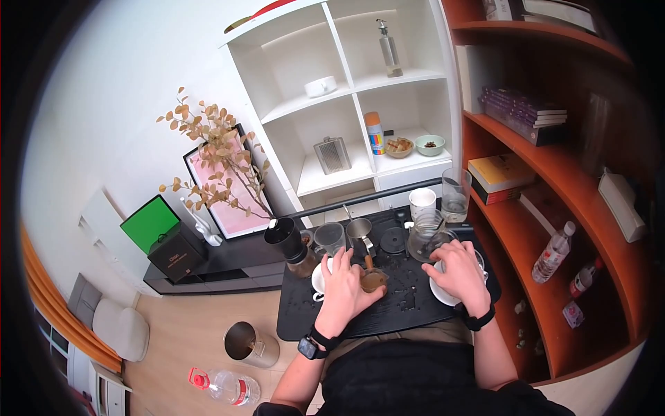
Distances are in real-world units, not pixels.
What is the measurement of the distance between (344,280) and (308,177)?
68.2 cm

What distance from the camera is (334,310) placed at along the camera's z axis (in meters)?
0.380

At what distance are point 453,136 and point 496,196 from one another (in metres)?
0.296

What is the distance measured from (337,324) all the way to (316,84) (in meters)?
0.697

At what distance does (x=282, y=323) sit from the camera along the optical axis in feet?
1.660

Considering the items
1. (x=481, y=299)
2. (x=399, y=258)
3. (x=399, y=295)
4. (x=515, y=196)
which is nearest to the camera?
(x=481, y=299)

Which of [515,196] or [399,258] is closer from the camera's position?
[399,258]

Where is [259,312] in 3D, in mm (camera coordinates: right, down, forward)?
(-670, 754, 1435)

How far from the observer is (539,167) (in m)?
0.323

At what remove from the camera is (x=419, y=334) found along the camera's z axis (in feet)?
1.531

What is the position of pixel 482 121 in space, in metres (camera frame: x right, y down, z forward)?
(0.428, -0.292, 0.519)

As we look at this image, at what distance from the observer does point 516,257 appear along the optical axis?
0.515 metres

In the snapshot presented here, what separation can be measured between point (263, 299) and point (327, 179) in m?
1.102

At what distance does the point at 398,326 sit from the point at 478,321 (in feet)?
0.606

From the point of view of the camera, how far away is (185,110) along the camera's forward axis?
71.7 centimetres

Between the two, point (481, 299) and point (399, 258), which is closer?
point (481, 299)

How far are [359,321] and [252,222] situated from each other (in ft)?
5.402

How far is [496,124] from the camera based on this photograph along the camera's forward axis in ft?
1.602

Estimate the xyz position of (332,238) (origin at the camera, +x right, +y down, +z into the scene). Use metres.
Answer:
(-0.036, 0.066, 0.607)

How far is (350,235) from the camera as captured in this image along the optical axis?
1.922ft

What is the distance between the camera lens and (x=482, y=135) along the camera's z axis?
0.676m

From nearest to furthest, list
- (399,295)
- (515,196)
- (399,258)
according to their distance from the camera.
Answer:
(399,295) < (399,258) < (515,196)
